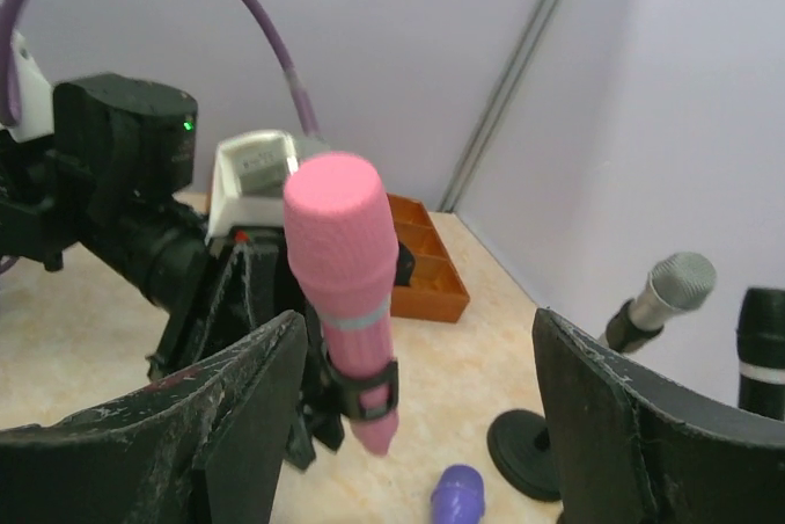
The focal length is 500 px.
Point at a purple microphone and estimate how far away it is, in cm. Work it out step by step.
Pixel: (459, 494)
Edges: (432, 495), (484, 495)
Size in the image = 484 - 432 = 52 px
True size ≈ 4.6 cm
Distance from the camera = focal length * true size / size in the image = 500 * 4.6 / 52 = 44.2 cm
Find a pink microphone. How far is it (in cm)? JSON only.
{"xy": [342, 245], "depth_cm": 18.5}
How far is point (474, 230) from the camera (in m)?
1.03
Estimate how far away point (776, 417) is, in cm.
38.8
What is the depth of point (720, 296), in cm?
66.5
